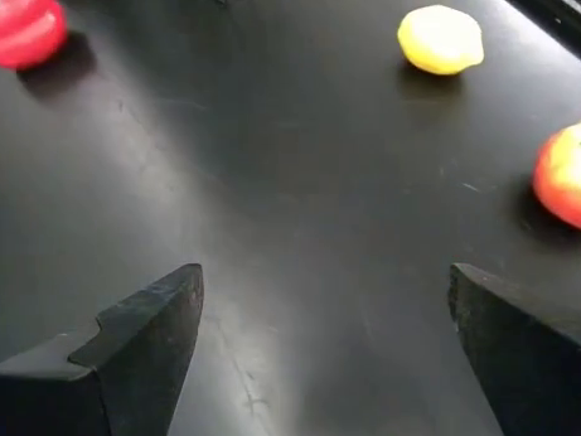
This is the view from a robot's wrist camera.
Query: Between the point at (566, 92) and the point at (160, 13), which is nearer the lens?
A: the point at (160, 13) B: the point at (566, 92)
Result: B
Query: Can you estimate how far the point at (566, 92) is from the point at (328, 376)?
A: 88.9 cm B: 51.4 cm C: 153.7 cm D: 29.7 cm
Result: D
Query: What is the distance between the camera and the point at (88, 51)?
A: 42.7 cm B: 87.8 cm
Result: A
